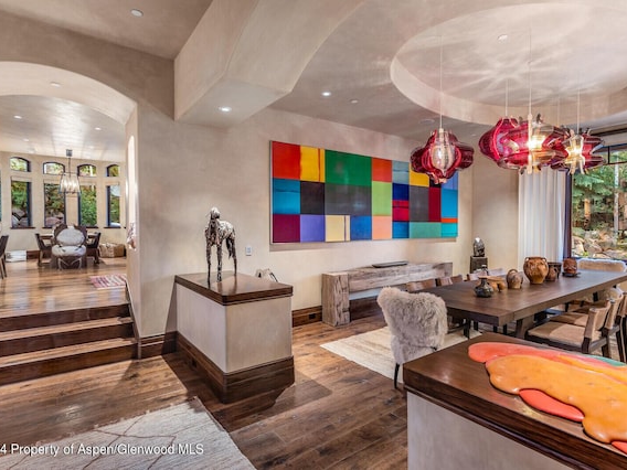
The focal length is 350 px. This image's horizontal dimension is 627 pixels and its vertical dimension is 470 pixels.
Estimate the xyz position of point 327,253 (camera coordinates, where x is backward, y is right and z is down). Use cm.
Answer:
(-549, 22, 28)

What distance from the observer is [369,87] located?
412 cm

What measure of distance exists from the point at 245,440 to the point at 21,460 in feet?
4.48

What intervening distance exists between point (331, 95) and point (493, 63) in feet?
6.30

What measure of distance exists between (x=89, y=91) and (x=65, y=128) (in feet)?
14.0

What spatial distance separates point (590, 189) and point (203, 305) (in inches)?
262

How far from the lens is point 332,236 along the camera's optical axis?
5503 millimetres

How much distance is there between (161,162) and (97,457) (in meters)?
2.80

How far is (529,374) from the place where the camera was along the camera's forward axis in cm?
118

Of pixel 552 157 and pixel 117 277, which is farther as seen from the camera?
pixel 117 277

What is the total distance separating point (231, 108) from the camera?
141 inches

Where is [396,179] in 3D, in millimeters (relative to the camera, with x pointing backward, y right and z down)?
(-6335, 1504, -1003)

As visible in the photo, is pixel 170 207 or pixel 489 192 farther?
pixel 489 192

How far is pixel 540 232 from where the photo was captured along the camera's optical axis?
646 cm

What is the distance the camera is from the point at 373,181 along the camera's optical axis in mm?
6000

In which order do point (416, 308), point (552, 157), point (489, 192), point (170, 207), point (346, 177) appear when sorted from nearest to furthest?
point (416, 308)
point (552, 157)
point (170, 207)
point (346, 177)
point (489, 192)

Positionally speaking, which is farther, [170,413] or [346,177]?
[346,177]

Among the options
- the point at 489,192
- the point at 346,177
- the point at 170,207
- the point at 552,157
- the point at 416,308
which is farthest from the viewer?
the point at 489,192

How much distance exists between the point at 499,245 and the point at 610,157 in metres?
2.34

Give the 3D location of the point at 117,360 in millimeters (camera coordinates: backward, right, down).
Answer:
(-3811, -2083, 1334)

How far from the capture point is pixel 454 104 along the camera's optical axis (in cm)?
516

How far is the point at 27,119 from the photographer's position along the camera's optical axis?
21.8 ft

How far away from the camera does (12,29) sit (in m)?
3.24
